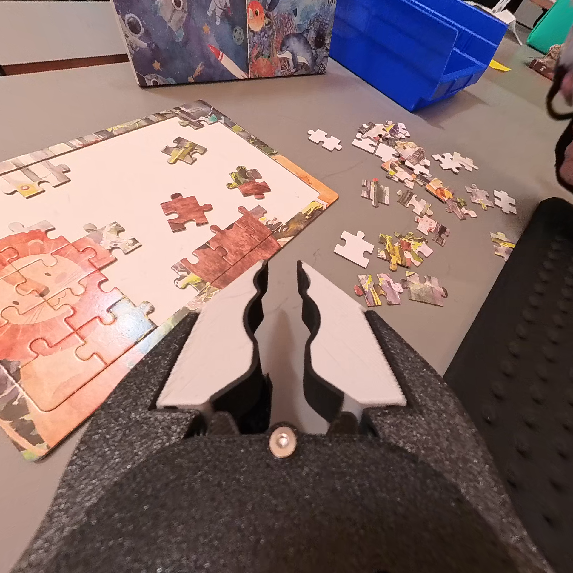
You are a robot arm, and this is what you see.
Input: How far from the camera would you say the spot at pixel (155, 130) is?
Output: 0.256 m.
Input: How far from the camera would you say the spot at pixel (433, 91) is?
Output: 0.368 m.
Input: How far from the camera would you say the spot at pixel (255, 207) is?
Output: 0.231 m.
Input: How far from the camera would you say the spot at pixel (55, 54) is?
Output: 0.285 m.
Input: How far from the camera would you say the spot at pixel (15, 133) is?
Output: 0.216 m.
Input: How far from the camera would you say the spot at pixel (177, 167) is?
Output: 0.237 m.
